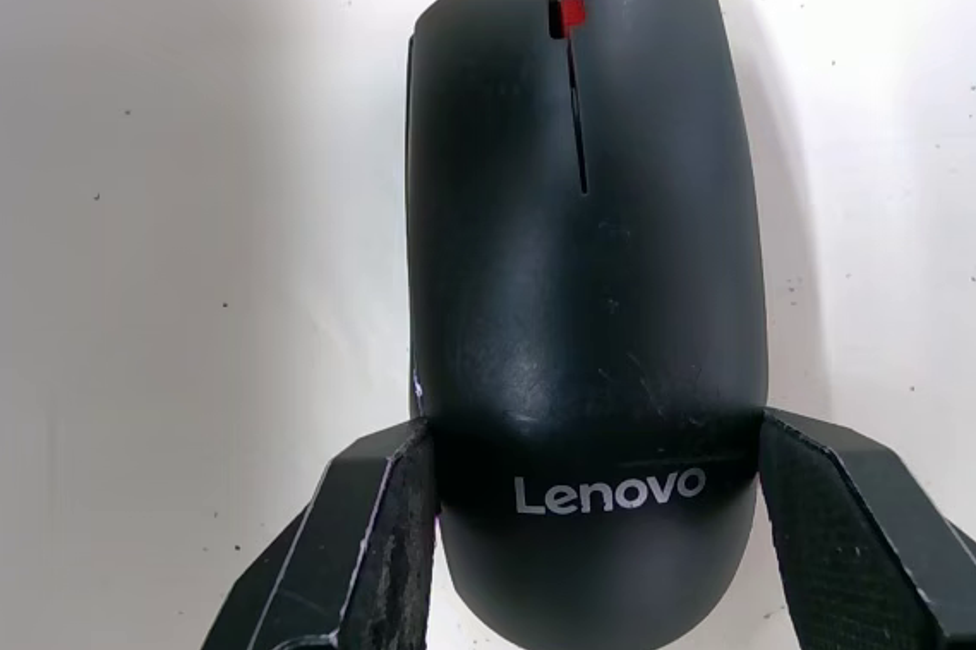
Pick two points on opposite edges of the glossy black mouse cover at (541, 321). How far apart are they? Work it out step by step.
Real span ~ 5.3 cm
Opposite edges: (412, 325), (763, 316)
Span in the image = sqrt((763 - 412)**2 + (325 - 316)**2) = 351 px
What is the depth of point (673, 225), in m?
0.10
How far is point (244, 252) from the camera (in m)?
0.13
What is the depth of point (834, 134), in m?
0.13
